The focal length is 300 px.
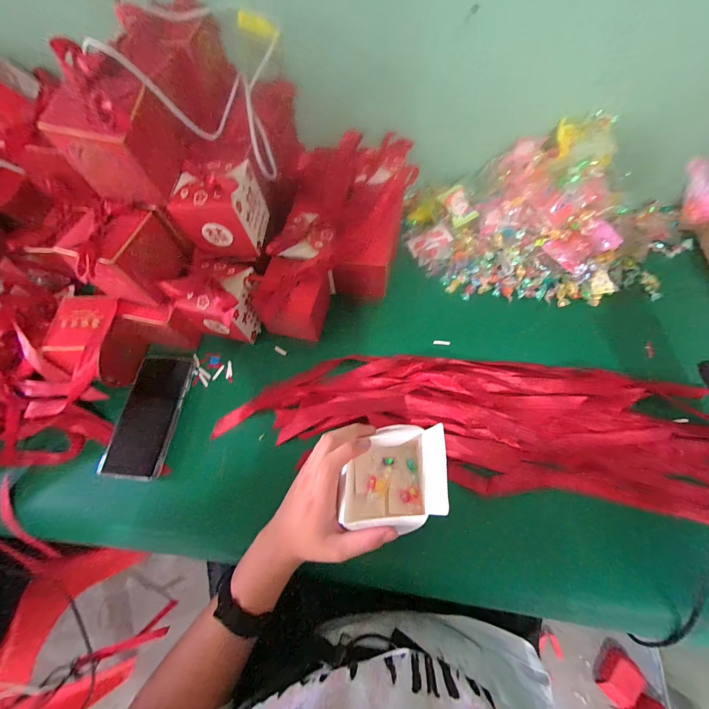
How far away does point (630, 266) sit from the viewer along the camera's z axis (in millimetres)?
500

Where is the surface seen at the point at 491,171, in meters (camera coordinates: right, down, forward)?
(0.232, -0.308, 0.507)

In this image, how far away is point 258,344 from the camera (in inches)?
18.41

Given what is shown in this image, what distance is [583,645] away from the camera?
0.87 m

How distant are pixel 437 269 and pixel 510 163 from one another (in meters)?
0.20

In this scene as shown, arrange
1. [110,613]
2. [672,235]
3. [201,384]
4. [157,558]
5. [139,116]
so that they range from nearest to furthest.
[139,116]
[201,384]
[672,235]
[110,613]
[157,558]

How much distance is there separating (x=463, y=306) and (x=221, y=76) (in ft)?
1.53

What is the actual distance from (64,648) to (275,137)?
3.662 ft

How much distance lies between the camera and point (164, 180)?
0.36m

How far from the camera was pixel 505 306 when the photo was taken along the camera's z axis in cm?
48.6

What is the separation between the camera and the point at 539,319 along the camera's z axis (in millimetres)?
482

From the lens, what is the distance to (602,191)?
1.442 feet

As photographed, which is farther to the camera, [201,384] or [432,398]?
[201,384]

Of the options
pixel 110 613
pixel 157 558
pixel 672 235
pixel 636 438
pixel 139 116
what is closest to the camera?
pixel 139 116

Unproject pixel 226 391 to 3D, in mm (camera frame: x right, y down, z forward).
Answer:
(-189, 55, 443)

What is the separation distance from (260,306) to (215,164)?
7.27 inches

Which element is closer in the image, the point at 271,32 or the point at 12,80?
the point at 271,32

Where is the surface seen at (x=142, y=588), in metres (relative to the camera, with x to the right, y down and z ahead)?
(-0.580, 0.640, 0.822)

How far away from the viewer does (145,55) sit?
33.7cm

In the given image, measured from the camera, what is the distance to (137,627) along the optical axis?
2.654 feet

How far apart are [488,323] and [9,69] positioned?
0.86 m

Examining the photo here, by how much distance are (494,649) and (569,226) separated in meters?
0.58

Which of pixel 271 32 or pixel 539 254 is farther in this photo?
pixel 539 254
